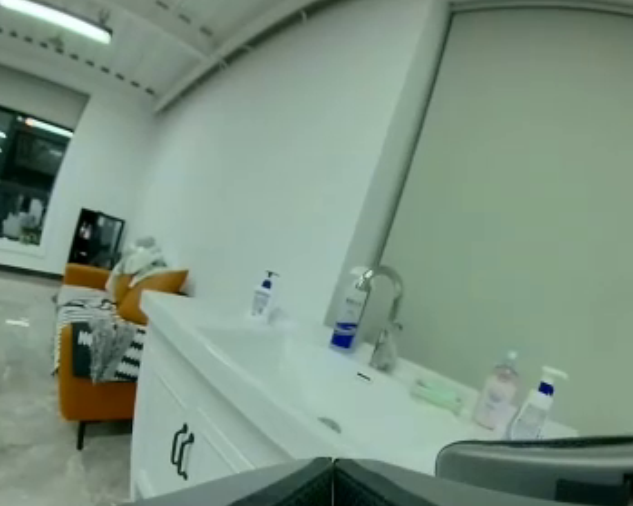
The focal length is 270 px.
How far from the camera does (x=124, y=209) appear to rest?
3.42m

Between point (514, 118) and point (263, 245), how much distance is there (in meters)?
1.11

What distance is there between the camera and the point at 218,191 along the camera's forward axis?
167.3cm

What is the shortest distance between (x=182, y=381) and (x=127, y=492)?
2.421 ft

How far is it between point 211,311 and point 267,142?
104.1 cm

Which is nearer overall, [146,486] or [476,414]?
[476,414]

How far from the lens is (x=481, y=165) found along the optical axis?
2.937 ft

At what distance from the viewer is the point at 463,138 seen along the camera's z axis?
0.97 m

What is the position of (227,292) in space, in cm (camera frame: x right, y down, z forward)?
(-43.2, 18.2, 129.6)

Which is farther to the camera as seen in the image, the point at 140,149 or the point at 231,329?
the point at 140,149

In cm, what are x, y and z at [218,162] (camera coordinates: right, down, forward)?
(-63.9, -61.5, 180.9)

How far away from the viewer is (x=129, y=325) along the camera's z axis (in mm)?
959

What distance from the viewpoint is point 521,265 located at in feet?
2.35

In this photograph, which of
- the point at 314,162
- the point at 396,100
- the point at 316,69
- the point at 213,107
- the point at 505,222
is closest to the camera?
the point at 505,222

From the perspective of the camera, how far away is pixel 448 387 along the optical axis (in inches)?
20.93

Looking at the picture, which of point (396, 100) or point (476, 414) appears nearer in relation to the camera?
point (476, 414)

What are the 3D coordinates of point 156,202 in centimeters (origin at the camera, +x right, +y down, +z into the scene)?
(-152.5, -54.3, 252.9)

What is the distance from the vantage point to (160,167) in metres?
2.82

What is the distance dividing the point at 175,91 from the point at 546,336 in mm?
4163

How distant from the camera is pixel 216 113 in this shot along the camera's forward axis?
2.18 m

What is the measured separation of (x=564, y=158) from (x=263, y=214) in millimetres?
1189

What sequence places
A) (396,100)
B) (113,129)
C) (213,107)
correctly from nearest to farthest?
(396,100) < (213,107) < (113,129)

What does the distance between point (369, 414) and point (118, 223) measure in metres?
3.88
